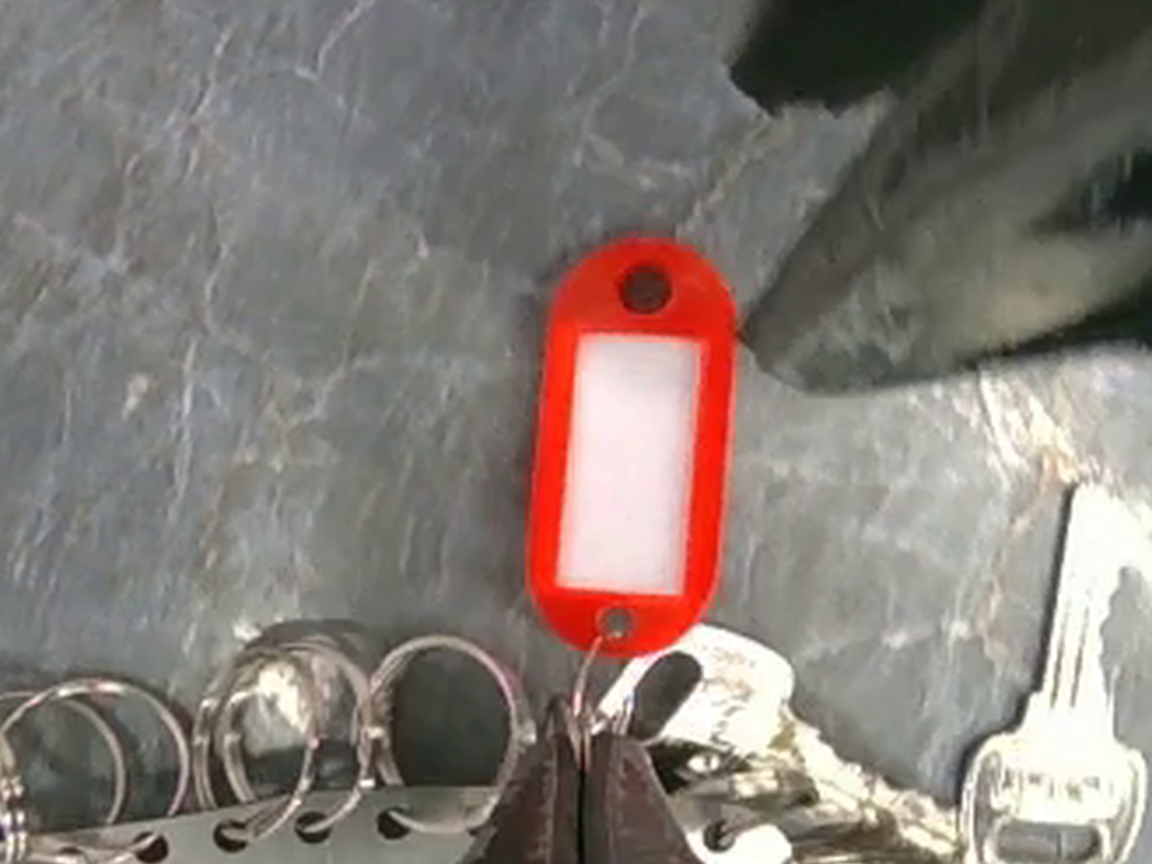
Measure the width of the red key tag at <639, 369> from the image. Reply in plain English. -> The breadth of the red key tag at <639, 369> is about 2.2 centimeters.
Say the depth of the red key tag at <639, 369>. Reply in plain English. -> From the lens, the red key tag at <639, 369> is about 15.4 centimeters away.
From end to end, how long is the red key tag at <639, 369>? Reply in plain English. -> Lengthwise, the red key tag at <639, 369> comes in at around 4.7 centimeters.
